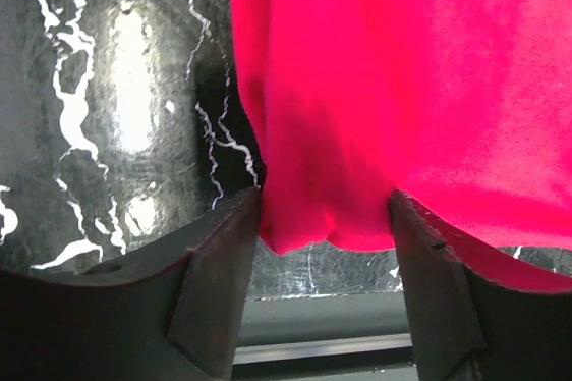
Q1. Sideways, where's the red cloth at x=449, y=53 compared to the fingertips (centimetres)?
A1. Right: 4.5 centimeters.

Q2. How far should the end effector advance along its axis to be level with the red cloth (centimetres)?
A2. 3.5 centimeters.

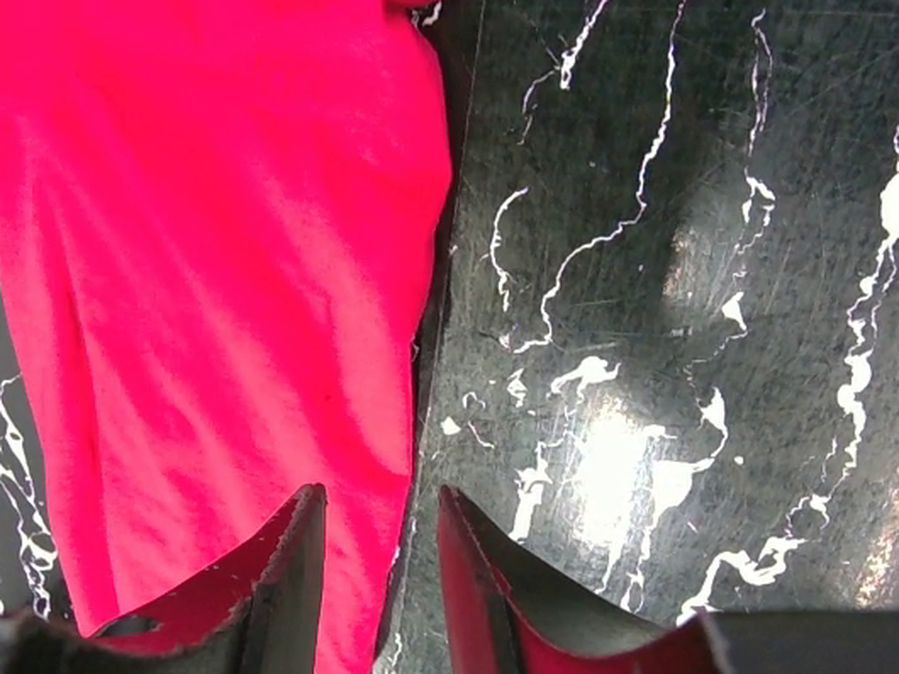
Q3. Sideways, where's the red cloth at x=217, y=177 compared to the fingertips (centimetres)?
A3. Left: 5.6 centimeters.

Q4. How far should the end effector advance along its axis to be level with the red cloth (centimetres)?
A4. 13.1 centimeters.

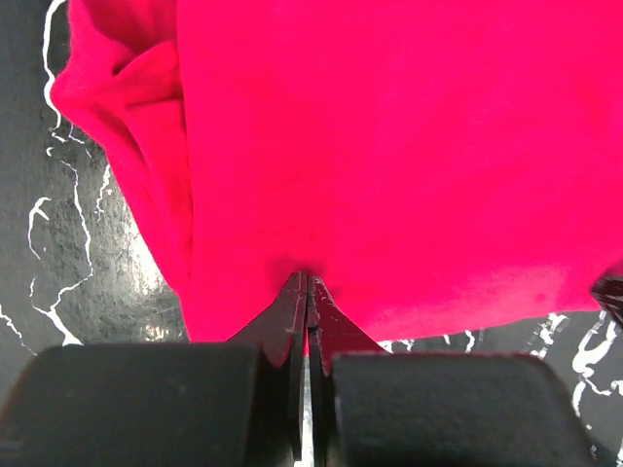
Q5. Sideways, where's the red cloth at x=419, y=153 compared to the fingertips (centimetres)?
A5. Right: 4.4 centimeters.

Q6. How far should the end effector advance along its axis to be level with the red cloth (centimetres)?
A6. 4.1 centimeters.

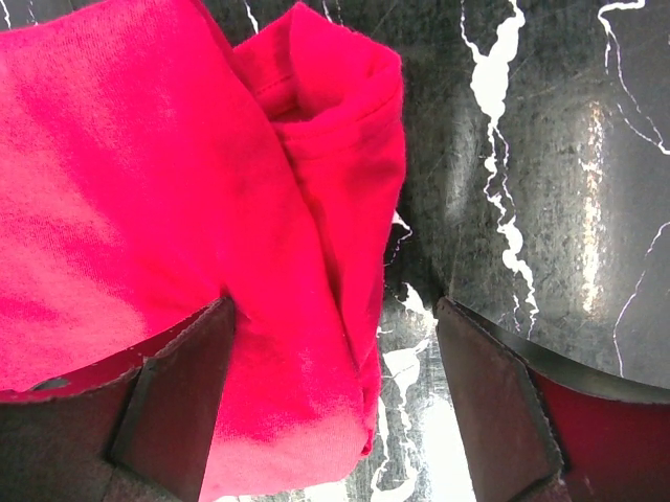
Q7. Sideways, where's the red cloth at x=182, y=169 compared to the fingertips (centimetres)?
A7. Left: 4.4 centimeters.

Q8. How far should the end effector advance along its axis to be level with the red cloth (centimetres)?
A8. 1.4 centimeters.

